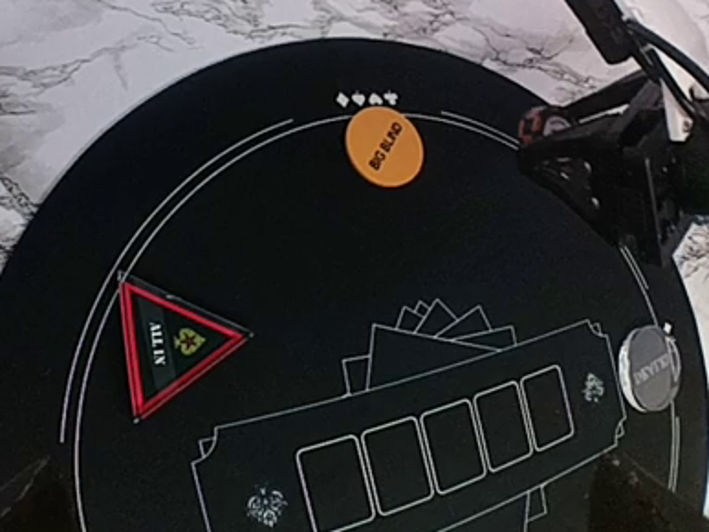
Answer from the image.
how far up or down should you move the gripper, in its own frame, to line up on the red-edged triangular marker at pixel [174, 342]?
The TCP, moving up or down in the tool frame to center on the red-edged triangular marker at pixel [174, 342], needs to go 95 millimetres down.
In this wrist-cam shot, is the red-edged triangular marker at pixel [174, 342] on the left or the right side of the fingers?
For the red-edged triangular marker at pixel [174, 342], it's left.
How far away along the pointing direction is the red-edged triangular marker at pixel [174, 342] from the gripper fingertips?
156 millimetres forward.
